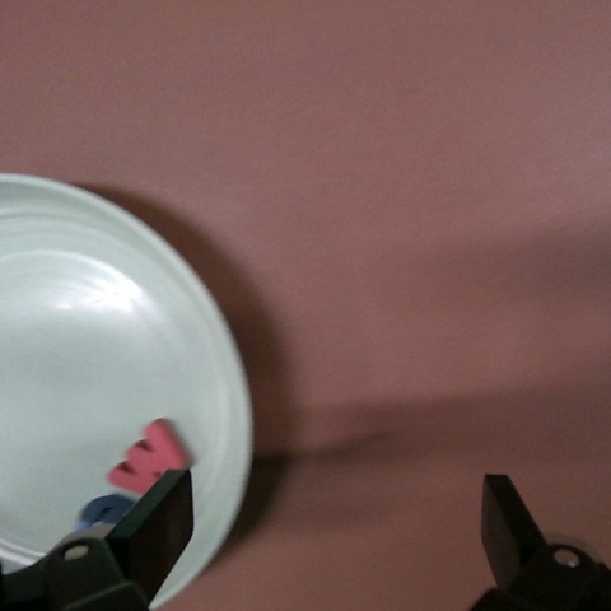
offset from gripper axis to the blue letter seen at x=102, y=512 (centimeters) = left 11.3 and down 3.6
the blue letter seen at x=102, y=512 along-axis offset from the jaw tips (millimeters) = 58
